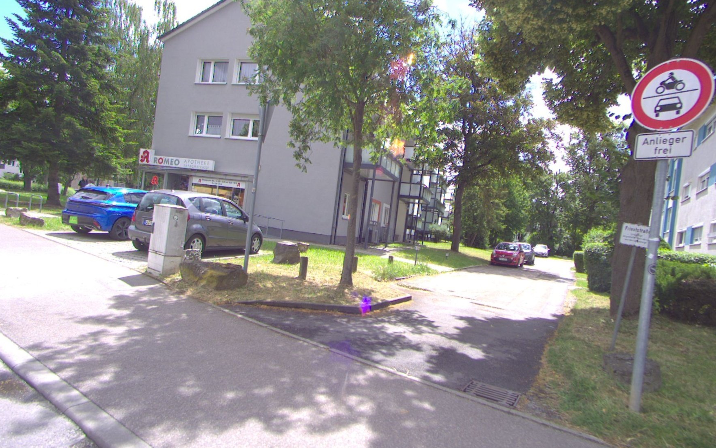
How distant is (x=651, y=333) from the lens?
22.8ft

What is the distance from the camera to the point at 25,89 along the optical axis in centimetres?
1935

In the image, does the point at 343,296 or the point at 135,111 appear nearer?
the point at 343,296

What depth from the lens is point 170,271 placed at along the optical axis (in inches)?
282

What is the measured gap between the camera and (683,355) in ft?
19.5

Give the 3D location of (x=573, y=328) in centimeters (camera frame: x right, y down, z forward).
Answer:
(392, 183, 719)

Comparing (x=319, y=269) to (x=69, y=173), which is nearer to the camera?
(x=319, y=269)

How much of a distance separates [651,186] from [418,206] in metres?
31.2

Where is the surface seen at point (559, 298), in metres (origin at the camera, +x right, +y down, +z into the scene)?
(6.03, 2.15, 11.86)

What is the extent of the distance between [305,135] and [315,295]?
4.04 m

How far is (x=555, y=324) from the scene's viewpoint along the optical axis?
7891 millimetres

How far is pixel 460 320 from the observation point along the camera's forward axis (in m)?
7.16

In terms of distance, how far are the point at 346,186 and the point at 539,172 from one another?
11508mm

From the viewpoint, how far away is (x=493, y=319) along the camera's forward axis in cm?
758

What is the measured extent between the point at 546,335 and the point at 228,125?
753 inches

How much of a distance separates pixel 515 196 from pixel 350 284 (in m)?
50.3

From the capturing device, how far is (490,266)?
2387 cm

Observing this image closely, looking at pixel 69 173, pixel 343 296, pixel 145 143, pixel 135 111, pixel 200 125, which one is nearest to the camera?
pixel 343 296

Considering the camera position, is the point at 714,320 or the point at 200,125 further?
the point at 200,125

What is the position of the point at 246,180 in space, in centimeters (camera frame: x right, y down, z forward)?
(-557, -206, 2032)

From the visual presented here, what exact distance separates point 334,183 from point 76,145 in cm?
1354

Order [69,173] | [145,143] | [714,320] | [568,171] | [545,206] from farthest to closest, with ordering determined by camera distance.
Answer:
[568,171] → [545,206] → [145,143] → [69,173] → [714,320]

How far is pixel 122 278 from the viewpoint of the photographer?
268 inches
